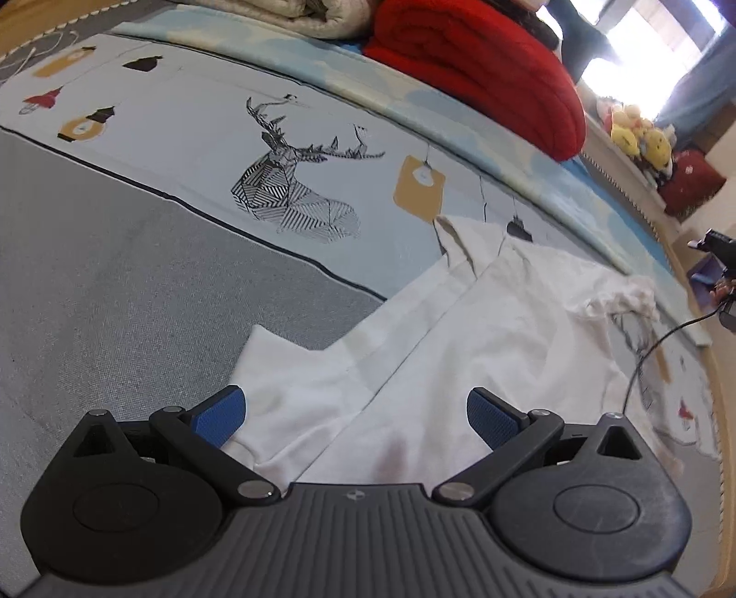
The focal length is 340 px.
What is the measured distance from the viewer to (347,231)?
0.32 m

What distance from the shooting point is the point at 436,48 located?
0.57 m

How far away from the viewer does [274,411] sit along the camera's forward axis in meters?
0.19

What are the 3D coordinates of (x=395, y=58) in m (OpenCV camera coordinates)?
(0.083, -0.559, 0.609)

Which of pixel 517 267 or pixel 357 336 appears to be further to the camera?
pixel 517 267

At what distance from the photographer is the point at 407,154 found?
438 millimetres

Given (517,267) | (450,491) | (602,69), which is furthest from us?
(602,69)

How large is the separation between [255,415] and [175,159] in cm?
26.1

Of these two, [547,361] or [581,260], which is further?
[581,260]

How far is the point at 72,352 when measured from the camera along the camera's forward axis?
171 mm

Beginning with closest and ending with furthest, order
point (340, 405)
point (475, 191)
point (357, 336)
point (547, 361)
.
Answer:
point (340, 405), point (357, 336), point (547, 361), point (475, 191)

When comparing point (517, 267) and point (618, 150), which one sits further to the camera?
point (618, 150)

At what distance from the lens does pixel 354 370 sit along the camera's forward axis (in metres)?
0.24

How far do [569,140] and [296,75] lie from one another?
63.6 centimetres

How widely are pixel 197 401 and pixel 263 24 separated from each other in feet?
2.54

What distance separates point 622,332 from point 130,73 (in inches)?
34.57

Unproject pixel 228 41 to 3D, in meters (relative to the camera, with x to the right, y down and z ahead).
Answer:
(-0.231, -0.486, 0.444)

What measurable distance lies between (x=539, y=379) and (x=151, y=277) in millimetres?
352

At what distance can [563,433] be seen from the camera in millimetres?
88

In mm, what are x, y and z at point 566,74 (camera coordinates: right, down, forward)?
(485, -557, 552)

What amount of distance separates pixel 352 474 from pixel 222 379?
0.10 metres

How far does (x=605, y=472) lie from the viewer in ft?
0.19

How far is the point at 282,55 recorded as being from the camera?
0.47m
